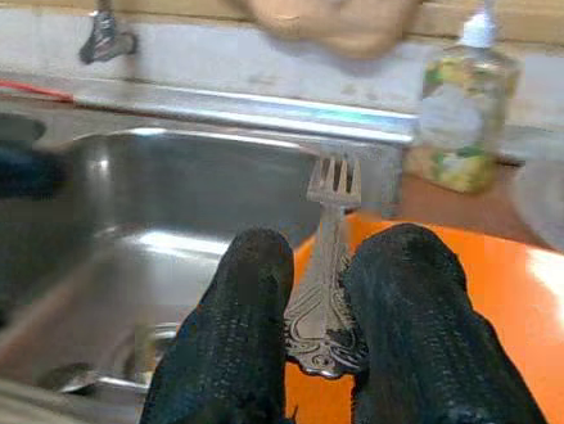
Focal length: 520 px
- So how far away from us is the point at (526,35) in this picture? Use a full sentence.
- From the look of it, the point at (526,35) is 54.1 cm from the camera.
- How much is the distance from the point at (233,335) to the fork @ (326,266)? Use a full sentence.
- Measured in 3D, the distance from the point at (233,335) to the fork @ (326,266) is 5.2 cm.
- What's the difference between how far the point at (487,217) is and how far the fork @ (326,266) is from the camera? Use a full sentence.
- Taking the fork @ (326,266) as the reference, the point at (487,217) is farther away by 33.1 cm.
- Estimate, in the real 3D scene, the distance from the point at (526,35) to the point at (487,217). Use a full sentence.
- Taking depth into account, the point at (526,35) and the point at (487,217) are 22.8 cm apart.
- which is deeper the point at (414,315) or the point at (284,152)
Use a full sentence.
- Given the point at (414,315) and the point at (284,152), the farther one from the lens is the point at (284,152).
- How far does the camera sit from the point at (1,156)? Use a full sentence.
- The camera sees the point at (1,156) at a depth of 16.2 cm.
- Camera distance of the point at (233,335)? Use a full sentence.
- In this image, the depth of the point at (233,335) is roughly 6.9 cm.
